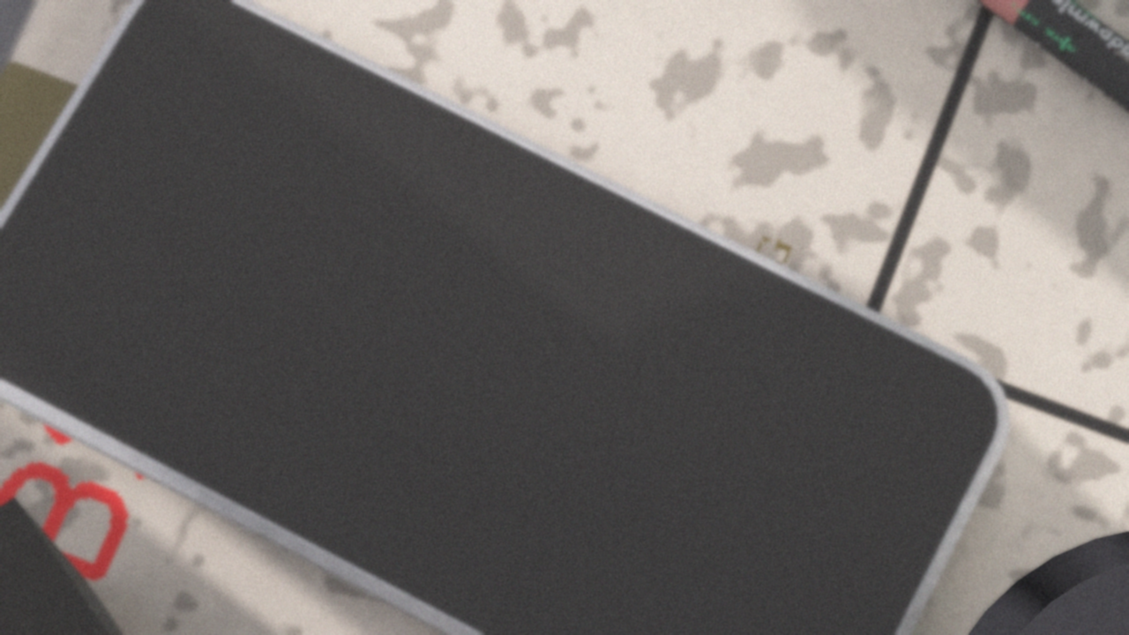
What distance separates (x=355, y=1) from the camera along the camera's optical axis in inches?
17.47

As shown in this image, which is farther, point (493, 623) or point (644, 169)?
point (644, 169)

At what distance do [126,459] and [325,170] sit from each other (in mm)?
54

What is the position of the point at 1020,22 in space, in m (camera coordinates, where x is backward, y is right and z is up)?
(-0.435, 0.071, 0.046)

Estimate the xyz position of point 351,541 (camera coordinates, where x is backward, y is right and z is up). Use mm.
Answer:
(-410, -31, -33)

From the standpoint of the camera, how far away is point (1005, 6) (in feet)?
1.427

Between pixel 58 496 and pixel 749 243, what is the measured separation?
11.3 centimetres

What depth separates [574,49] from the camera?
44.1 centimetres

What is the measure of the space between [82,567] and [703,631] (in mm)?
94

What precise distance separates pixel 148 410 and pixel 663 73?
0.318ft

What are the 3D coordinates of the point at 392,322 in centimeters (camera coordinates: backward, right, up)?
(-42.0, -2.6, -0.1)

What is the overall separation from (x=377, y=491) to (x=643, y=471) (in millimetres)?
39

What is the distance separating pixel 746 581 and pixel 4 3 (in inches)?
41.99

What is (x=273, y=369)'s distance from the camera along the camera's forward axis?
1.370 feet

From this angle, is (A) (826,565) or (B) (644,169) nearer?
(A) (826,565)

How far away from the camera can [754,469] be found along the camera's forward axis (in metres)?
0.413

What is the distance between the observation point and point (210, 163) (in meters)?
0.427

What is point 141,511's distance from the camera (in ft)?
1.377

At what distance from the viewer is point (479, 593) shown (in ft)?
1.337

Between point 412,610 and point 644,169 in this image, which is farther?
point 644,169

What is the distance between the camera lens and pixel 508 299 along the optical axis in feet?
1.379
